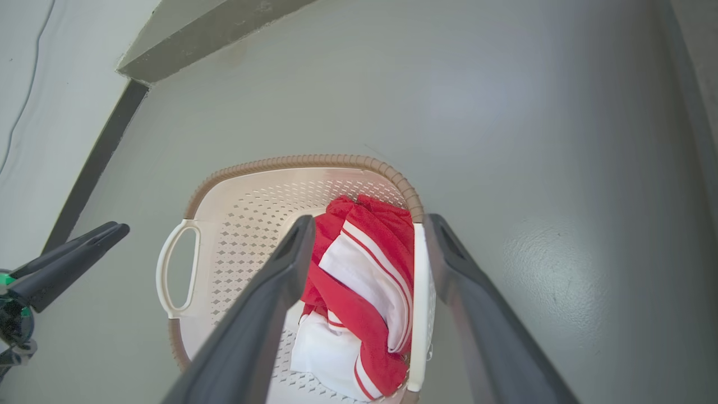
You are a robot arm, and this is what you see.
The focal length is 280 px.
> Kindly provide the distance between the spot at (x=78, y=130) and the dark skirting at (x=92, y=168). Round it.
about 0.12 meters
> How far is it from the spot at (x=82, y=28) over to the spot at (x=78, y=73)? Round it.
about 0.11 meters
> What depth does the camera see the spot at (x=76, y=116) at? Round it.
about 0.68 meters
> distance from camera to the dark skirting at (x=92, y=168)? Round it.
about 0.77 meters
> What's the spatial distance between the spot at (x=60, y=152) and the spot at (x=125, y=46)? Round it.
about 0.35 meters
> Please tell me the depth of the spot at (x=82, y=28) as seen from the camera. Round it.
about 0.57 meters
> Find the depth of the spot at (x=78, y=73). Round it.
about 0.62 meters
